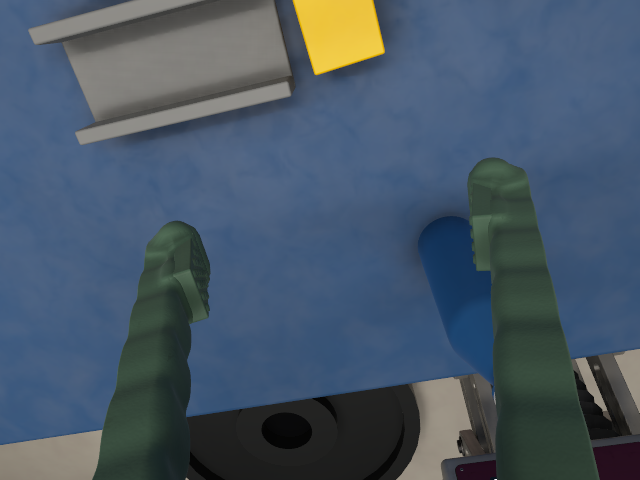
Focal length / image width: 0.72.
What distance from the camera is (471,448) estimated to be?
74.8 cm

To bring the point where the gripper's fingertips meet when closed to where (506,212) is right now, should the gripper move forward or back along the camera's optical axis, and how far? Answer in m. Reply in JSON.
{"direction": "back", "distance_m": 0.045}

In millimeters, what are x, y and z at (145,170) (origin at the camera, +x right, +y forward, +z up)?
(-164, 440, 65)

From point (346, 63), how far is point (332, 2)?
0.043 m

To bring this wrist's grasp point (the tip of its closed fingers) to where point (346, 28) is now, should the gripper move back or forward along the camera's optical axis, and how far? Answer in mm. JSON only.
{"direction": "forward", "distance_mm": 172}

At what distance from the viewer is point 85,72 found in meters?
0.395

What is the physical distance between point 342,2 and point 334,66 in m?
0.044

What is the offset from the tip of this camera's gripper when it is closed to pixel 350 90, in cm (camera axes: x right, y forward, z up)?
(2.2, 23.0, 12.1)

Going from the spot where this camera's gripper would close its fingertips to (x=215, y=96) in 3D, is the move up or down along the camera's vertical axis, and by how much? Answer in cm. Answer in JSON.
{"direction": "up", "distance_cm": 10.7}

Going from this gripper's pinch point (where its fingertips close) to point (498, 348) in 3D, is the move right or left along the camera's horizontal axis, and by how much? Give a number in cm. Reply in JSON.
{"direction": "right", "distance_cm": 2.7}

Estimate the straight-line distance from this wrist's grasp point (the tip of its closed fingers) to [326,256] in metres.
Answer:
0.302

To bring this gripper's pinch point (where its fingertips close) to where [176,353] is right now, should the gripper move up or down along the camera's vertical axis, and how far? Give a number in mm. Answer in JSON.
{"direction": "down", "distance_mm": 34}

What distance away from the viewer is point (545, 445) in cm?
6.4

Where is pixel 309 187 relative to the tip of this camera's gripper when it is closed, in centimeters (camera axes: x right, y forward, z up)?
(-1.5, 26.9, 4.2)

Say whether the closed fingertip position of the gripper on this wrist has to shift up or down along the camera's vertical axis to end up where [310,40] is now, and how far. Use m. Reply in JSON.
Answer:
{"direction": "up", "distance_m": 0.141}

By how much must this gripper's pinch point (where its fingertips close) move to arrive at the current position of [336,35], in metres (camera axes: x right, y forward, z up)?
(0.008, 0.174, 0.144)

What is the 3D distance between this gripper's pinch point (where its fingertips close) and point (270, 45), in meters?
0.261

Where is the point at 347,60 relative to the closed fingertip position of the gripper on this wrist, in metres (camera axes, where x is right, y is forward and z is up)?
(0.016, 0.182, 0.129)

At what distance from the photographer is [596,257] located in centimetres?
46.6

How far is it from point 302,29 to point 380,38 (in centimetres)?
5.8
